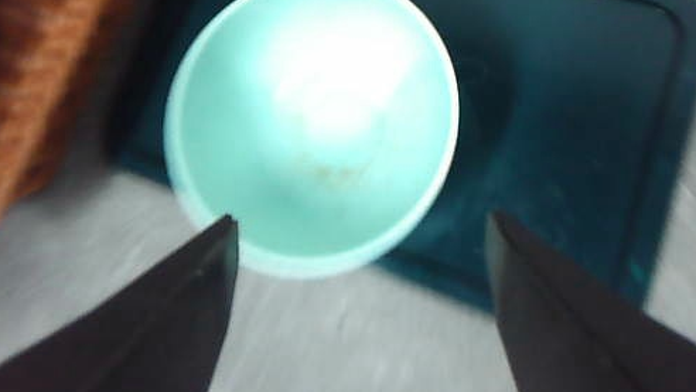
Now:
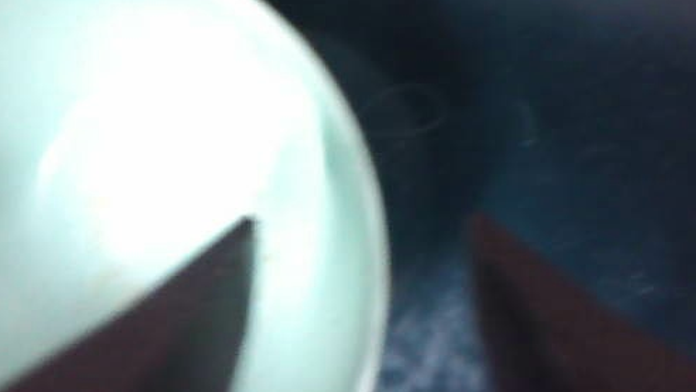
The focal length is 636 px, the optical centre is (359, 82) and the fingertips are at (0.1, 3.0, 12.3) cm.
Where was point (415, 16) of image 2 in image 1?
[470, 24]
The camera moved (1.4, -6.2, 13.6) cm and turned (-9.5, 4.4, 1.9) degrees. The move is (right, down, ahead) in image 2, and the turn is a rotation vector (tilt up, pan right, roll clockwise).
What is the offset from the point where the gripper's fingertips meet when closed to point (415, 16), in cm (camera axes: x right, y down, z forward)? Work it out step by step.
Match in image 1: (470, 24)
Lens distortion: small
Corrected for the turn = (470, 24) rotated by (9.5, -4.4, -1.9) degrees = (419, -87)
Disparity in y = -87 - 16 = -103 px
Pixels from centre = -87 - 82 = -169 px
Depth = (focal length * move down - pixels from centre * move ahead) / disparity = (636 * (-6.2) - (-169) * 13.6) / (-103) = (-3943.2 - (-2298.4)) / (-103) = -1644.8 / (-103) = 16.0 cm
Right of the camera = (x - centre x) * depth / focal length = (415 - 359) * 16.0 / 636 = 1.4 cm
Down from the camera = (y - centre y) * depth / focal length = (16 - 82) * 16.0 / 636 = -1.7 cm
Offset = (right, down, depth) - fingertips = (1.4, -1.7, 16.0) - (0.1, 3.0, 12.3) = (1.3, -4.7, 3.7) cm
Between the fingers? no
